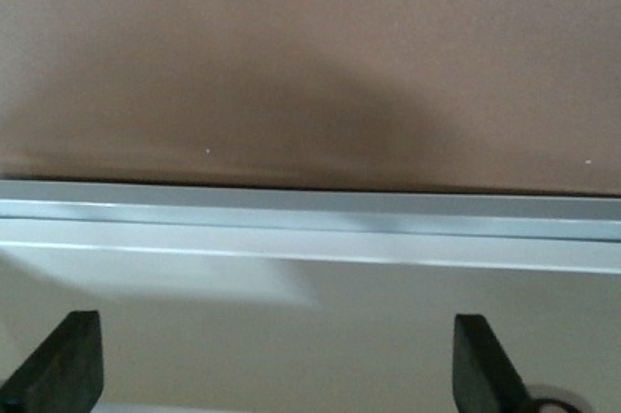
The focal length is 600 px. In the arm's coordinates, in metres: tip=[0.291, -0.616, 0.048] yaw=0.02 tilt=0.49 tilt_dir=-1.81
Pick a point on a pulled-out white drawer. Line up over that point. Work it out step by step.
Pulled-out white drawer: at (327, 207)
Going straight down, the gripper lands at: (294, 272)
Error right in the picture ≈ 0.009 m
Error up in the picture ≈ 0.014 m
Picture right, in the arm's axes = (cos(yaw), sin(yaw)) = (cos(0.02), sin(0.02)) = (1.000, 0.020)
Picture up, in the arm's axes = (-sin(yaw), cos(yaw)) = (-0.020, 1.000)
Move = error right · picture right + error up · picture up = 0.009 · (1.000, 0.020) + 0.014 · (-0.020, 1.000) = (0.009, 0.014) m
Goal = tip + move = (0.291, -0.616) + (0.009, 0.014) = (0.300, -0.602) m
Distance to move = √(0.009² + 0.014²) = 0.017 m
Lined up to begin with (within 0.02 m)? 0.017 < 0.02, so yes
